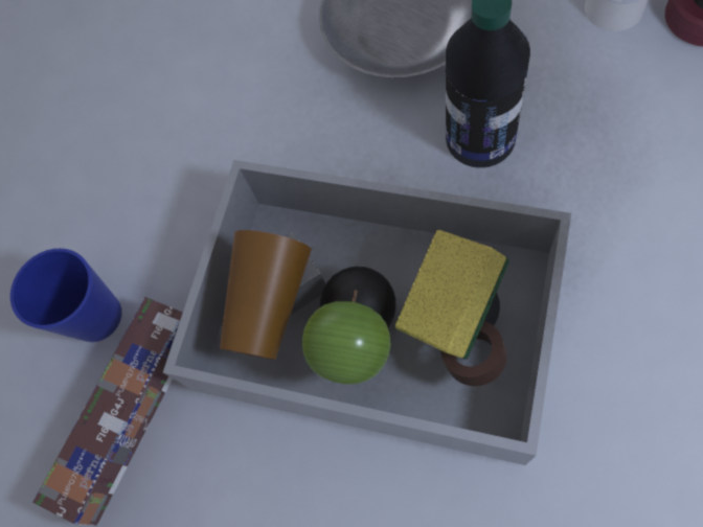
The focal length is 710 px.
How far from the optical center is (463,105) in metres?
0.603

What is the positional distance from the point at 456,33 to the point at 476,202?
0.139 m

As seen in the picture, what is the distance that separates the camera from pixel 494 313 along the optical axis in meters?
0.591

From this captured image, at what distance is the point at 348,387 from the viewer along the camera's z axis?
24.64 inches

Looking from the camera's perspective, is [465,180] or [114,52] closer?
[465,180]

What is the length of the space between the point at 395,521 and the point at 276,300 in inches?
8.20

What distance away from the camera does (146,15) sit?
0.817 metres

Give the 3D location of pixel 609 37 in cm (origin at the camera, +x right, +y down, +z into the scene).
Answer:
(26.8, -23.5, 72.8)

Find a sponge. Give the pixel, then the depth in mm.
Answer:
[452,293], 540 mm

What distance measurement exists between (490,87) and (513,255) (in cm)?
16.3

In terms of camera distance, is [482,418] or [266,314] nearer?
[266,314]

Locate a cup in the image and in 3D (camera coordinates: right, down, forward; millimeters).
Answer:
(62, 294), at (-272, 29, 667)

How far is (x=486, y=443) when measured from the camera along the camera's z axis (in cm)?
52.4

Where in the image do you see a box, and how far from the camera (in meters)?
(113, 419), 0.602 meters

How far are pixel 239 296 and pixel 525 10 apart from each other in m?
0.448

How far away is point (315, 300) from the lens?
66.0 cm

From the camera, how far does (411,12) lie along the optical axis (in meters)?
0.767

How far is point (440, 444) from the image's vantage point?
0.590 meters

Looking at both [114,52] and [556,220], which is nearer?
[556,220]

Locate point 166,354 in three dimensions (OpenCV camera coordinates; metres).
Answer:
(-0.163, 0.081, 0.625)
